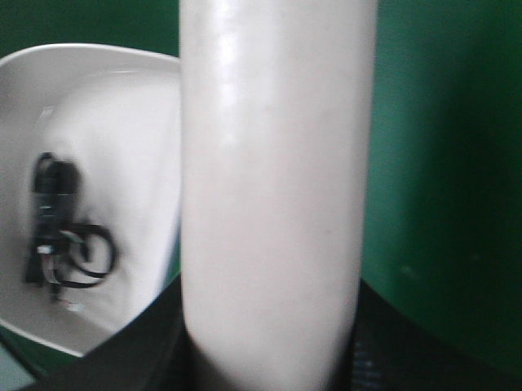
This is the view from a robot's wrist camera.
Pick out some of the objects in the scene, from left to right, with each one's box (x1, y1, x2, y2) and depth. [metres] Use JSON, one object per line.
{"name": "white bowl", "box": [0, 44, 181, 356], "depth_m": 0.312}
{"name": "black coiled cable", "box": [24, 152, 118, 300], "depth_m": 0.307}

